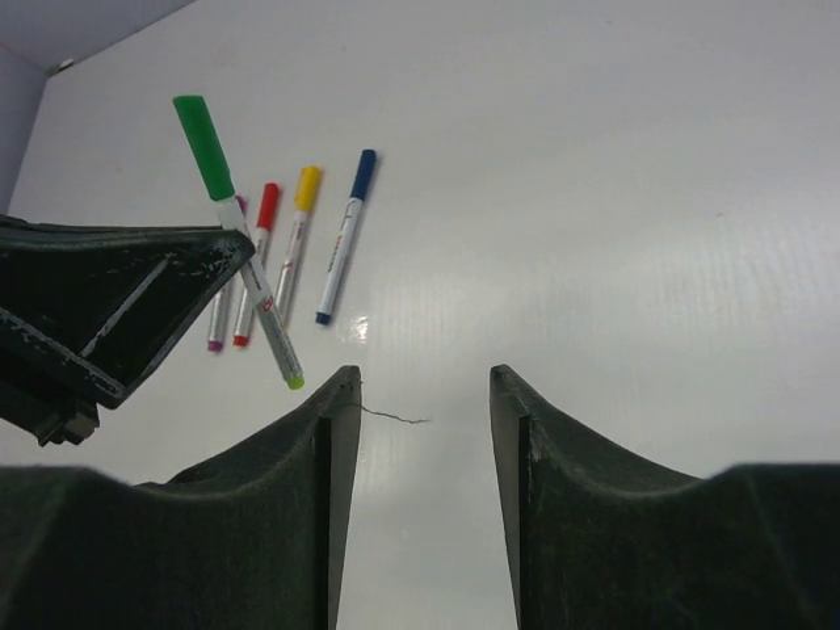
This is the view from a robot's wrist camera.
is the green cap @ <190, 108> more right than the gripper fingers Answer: Nope.
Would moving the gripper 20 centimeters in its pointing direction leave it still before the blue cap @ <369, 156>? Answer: Yep.
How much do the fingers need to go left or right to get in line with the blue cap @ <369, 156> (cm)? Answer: 4.4 centimeters left.
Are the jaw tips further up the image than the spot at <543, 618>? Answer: Yep.
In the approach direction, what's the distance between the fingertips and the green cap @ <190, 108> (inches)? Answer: 4.2 inches.
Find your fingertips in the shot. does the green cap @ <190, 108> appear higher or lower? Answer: Higher.
